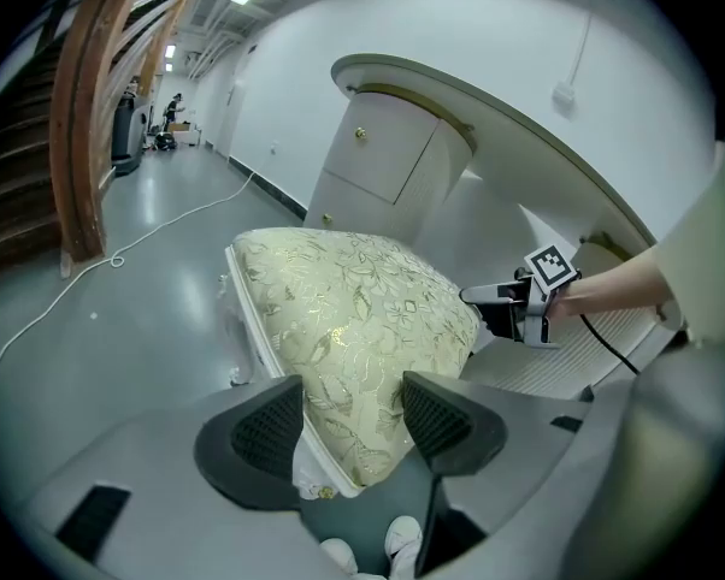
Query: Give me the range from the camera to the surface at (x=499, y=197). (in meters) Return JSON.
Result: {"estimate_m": 0.407}
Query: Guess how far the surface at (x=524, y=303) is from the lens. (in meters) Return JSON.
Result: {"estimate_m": 0.239}
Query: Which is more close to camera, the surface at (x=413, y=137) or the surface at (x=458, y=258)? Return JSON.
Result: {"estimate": "surface at (x=413, y=137)"}
